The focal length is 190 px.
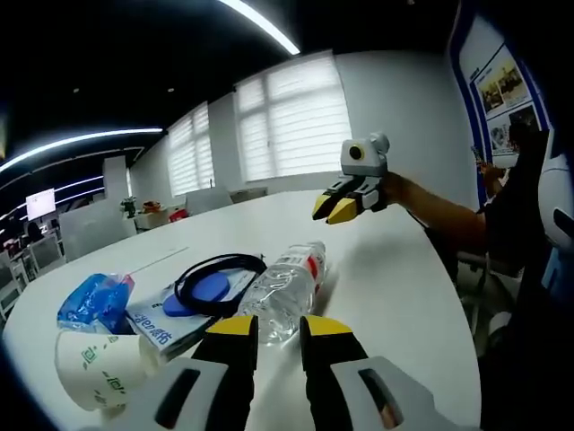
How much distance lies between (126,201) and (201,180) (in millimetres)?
1498

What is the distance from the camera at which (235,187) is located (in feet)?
9.466

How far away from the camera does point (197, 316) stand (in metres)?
0.181

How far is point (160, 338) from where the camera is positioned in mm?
129

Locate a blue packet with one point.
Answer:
[94,301]

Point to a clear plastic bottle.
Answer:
(282, 289)

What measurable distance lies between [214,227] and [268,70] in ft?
8.948

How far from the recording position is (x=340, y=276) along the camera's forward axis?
0.833 feet

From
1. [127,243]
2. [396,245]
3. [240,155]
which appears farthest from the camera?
[240,155]

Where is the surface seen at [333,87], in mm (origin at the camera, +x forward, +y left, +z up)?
(1828, -582, 1738)

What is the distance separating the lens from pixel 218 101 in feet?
8.514

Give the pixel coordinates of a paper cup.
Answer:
(94, 366)

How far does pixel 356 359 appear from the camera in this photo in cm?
6.3

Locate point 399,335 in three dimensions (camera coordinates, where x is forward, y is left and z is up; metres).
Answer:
(0.130, -0.103, -0.097)

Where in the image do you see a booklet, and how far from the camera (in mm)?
[165,329], 146 mm

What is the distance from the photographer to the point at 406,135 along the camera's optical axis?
1.595m

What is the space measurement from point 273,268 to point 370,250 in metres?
0.216

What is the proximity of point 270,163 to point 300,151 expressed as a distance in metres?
0.487

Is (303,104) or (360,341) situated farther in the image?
(303,104)

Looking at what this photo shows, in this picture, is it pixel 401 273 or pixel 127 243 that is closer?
pixel 401 273

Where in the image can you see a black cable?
(220, 278)

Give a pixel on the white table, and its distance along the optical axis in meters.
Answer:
(395, 269), 0.241 meters

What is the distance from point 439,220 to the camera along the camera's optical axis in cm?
28.0
